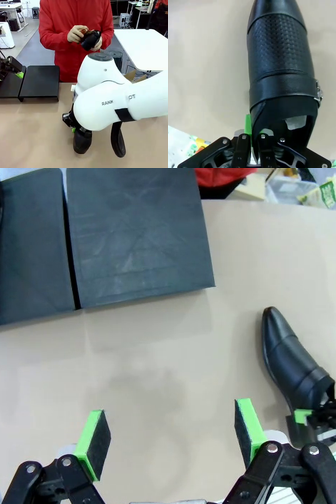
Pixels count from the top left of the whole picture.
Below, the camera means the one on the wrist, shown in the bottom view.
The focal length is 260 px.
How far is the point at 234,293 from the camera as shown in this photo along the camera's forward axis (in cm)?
47.5

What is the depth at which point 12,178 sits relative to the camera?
1.051 feet

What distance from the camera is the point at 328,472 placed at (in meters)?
0.073

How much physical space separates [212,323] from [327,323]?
0.274 m

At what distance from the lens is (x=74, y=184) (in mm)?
344

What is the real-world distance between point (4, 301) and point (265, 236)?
0.518 metres

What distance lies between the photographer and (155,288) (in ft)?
1.282

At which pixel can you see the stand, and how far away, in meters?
(130, 230), 0.373 meters

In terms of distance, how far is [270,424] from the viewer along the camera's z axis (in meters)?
0.451

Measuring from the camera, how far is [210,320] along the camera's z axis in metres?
0.462

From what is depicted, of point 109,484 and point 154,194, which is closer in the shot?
point 154,194

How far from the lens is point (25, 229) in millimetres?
340

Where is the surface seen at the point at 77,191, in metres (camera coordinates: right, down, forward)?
(-0.141, -0.229, 0.347)

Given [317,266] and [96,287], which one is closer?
[96,287]

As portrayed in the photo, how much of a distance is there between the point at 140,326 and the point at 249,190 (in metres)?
1.320

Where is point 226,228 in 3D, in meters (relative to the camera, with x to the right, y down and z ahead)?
(0.120, -0.222, 0.493)

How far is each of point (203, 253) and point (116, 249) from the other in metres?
0.137

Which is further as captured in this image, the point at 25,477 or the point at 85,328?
the point at 85,328
